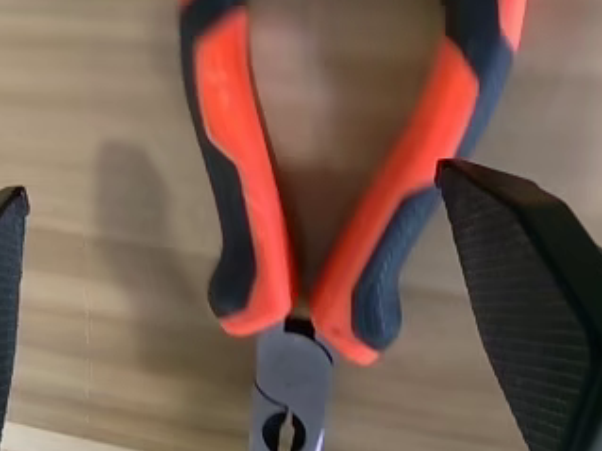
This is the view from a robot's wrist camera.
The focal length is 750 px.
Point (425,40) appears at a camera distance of 15.8 cm.
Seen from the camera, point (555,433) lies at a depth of 9.9 cm.
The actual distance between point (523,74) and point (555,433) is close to 8.5 cm.
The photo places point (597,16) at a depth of 15.4 cm.
